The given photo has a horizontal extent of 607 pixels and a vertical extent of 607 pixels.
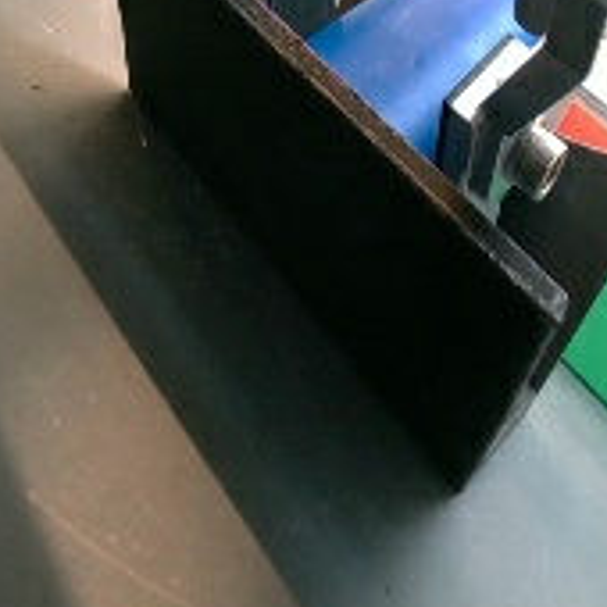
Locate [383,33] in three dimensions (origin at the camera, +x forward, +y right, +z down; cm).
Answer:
(12.2, 1.8, -4.6)

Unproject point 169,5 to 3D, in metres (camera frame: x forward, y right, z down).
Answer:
(0.122, -0.029, -0.049)

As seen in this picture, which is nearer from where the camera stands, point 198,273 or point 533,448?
point 198,273

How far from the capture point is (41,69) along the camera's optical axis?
13.2 cm

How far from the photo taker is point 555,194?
16.5 cm

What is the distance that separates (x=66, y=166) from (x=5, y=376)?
1.97 inches

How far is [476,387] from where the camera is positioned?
0.309 feet

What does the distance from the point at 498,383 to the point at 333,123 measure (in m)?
0.043

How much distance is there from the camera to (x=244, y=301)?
0.113 m

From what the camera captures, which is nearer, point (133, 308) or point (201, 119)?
point (133, 308)

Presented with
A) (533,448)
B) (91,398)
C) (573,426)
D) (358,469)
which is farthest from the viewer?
(573,426)

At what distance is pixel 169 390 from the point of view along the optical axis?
80mm

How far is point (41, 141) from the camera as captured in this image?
10.8cm

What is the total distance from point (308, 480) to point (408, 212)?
0.116ft

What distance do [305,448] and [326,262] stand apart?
0.033 m

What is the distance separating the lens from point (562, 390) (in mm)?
233

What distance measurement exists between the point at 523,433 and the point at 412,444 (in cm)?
6.5

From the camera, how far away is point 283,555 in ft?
0.235

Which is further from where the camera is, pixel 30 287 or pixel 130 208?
pixel 130 208

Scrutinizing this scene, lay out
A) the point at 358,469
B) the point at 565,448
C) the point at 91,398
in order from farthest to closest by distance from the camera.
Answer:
the point at 565,448 > the point at 358,469 > the point at 91,398

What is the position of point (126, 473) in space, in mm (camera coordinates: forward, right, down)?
(66, -20, 14)

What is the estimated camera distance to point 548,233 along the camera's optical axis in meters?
0.166

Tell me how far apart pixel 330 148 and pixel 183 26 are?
45 mm
